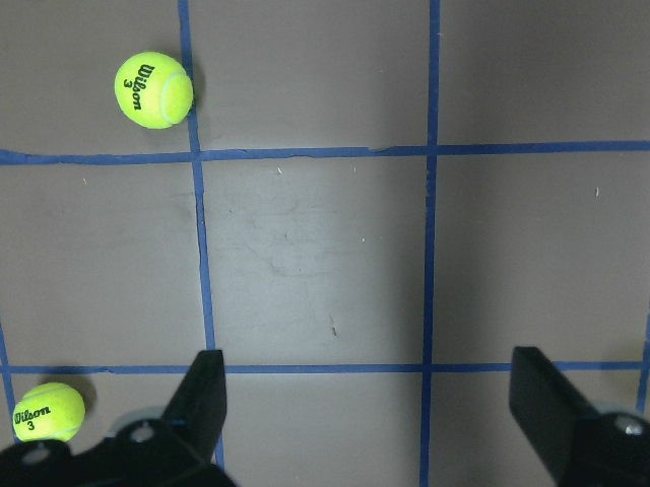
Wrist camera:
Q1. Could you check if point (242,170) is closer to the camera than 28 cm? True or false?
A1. False

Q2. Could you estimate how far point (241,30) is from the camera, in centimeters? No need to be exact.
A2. 45 cm

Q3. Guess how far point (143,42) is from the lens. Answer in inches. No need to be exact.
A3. 18 in

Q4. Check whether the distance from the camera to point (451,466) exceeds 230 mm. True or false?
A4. True

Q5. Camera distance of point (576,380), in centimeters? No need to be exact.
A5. 52 cm

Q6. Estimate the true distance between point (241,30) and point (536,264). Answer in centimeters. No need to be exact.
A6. 38 cm

